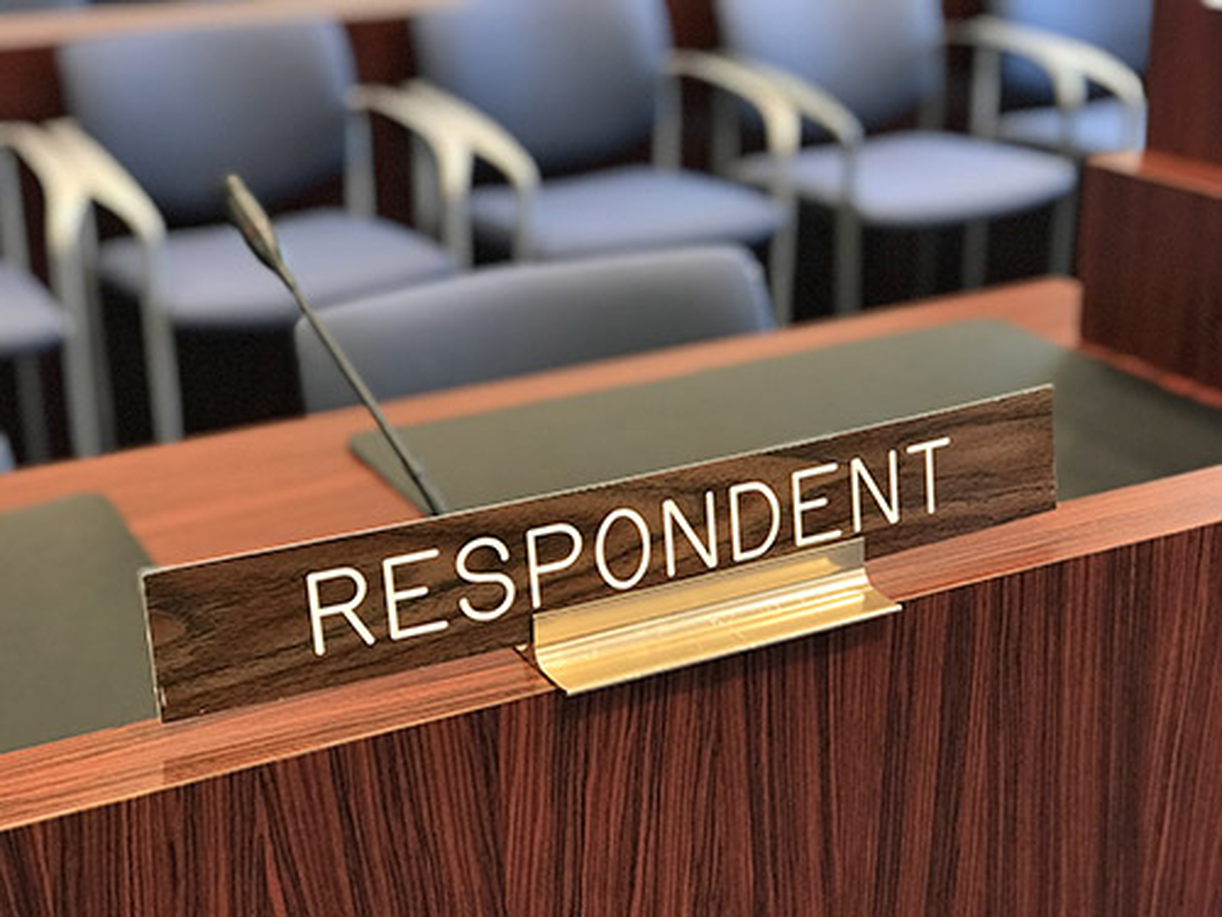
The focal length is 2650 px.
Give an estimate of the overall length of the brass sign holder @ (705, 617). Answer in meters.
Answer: I make the brass sign holder @ (705, 617) about 0.096m.
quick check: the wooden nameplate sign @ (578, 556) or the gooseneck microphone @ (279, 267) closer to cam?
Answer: Should be the wooden nameplate sign.
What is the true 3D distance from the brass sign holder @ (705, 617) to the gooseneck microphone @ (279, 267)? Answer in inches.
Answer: Around 8.1in, point to point.
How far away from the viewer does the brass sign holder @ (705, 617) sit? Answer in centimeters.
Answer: It's about 74.4cm away.
